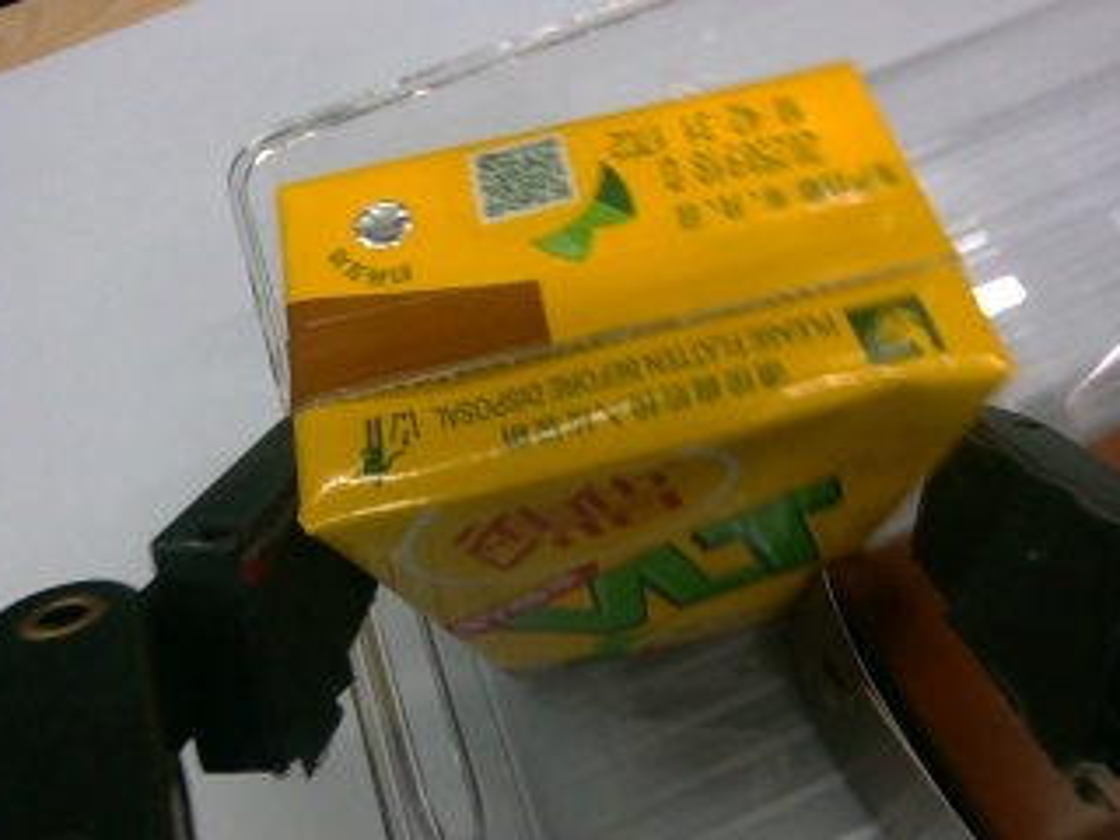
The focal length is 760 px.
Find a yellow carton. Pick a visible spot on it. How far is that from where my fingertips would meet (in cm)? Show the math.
Where the fingertips would meet: pixel (649, 471), depth ≈ 11.4 cm
Yellow carton: pixel (649, 358), depth ≈ 6.7 cm
Forward = object depth - fingertip depth = 6.7 - 11.4 = -4.7 cm
Right of the fingertips ≈ -0.4 cm
Down from the fingertips ≈ -1.3 cm
Straight-line distance = √(forward² + right² + down²) = √((-4.7)² + (-0.4)² + (-1.3)²) = 4.9 cm
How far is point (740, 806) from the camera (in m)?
0.153
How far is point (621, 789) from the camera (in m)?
0.156
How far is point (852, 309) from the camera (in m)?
0.067
